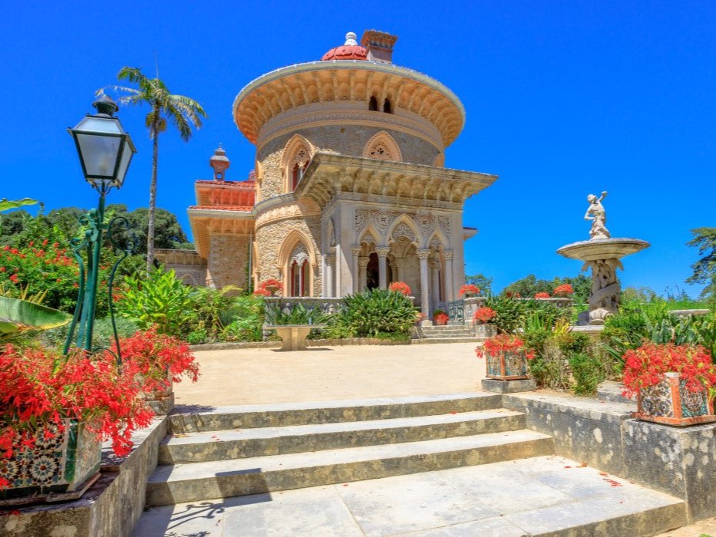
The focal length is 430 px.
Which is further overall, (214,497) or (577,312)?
(577,312)

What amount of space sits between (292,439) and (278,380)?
2.82 meters

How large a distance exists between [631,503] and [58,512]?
11.0 ft

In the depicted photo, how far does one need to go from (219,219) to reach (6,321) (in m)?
24.3

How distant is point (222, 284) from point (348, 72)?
46.0ft

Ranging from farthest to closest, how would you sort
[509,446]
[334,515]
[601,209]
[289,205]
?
[289,205] → [601,209] → [509,446] → [334,515]

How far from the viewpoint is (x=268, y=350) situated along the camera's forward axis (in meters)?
11.8

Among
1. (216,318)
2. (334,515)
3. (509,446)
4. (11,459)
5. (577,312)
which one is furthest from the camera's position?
(577,312)

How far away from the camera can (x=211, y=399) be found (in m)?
4.97

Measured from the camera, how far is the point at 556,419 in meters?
4.04

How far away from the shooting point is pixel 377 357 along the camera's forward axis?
972 cm

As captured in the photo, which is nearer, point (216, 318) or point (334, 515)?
point (334, 515)

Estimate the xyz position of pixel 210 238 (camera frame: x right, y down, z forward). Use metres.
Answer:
(-8.88, -1.83, 26.10)

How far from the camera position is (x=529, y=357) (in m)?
5.09

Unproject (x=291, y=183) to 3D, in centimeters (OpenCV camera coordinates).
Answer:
(-325, -414, 2103)

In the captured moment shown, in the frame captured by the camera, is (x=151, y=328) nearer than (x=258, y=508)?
No

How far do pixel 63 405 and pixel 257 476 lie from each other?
5.49 ft

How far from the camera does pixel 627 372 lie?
3404 mm

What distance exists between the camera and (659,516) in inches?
110

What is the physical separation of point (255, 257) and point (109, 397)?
71.0 feet

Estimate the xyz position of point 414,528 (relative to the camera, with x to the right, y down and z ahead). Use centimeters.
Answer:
(35, 160, 263)

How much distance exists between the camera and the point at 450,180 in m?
17.6

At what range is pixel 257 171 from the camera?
2335 centimetres
